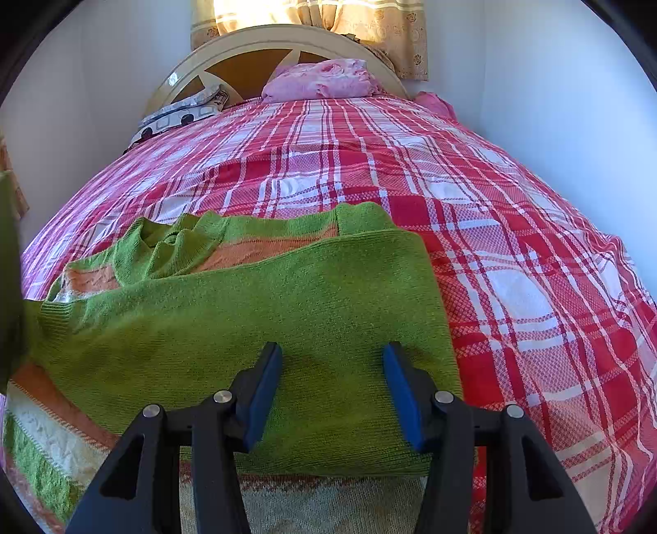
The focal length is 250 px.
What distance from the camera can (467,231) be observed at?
19.1 cm

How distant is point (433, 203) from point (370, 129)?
344mm

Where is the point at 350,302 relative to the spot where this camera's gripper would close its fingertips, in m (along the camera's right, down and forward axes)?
(0.009, -0.026, 0.004)

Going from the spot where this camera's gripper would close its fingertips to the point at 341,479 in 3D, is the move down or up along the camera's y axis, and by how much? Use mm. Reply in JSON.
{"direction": "down", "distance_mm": 49}

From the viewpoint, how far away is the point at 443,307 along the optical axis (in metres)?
0.131

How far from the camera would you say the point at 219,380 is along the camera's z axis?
0.110 metres

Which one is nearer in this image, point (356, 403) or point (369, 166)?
point (356, 403)

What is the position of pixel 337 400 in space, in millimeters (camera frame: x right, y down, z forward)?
(3, 52, 102)

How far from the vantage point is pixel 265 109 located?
77.2 centimetres

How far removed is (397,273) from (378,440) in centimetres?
9.3

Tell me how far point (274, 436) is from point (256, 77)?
1735mm

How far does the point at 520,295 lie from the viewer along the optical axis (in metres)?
0.138

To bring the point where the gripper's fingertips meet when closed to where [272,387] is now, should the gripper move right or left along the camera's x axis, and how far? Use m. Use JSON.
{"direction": "left", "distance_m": 0.025}

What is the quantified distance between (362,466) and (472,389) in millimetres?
64

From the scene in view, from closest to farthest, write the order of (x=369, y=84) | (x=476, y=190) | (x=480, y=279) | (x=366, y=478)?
(x=366, y=478)
(x=480, y=279)
(x=476, y=190)
(x=369, y=84)

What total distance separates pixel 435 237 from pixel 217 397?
0.620 feet

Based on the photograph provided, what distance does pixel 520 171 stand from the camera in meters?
0.313

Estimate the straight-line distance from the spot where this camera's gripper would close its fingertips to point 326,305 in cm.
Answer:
2.5

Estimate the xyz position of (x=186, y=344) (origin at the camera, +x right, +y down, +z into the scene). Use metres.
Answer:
(-0.081, 0.035, 0.122)

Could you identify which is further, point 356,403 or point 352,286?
point 352,286

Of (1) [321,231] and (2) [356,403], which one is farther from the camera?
(1) [321,231]

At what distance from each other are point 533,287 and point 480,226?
0.249ft

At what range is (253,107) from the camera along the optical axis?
89.9 centimetres

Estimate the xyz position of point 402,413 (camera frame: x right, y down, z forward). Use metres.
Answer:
(0.026, 0.047, 0.080)

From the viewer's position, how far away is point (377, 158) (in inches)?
11.31

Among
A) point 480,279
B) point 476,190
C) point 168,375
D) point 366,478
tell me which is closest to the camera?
point 366,478

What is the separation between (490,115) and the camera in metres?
1.251
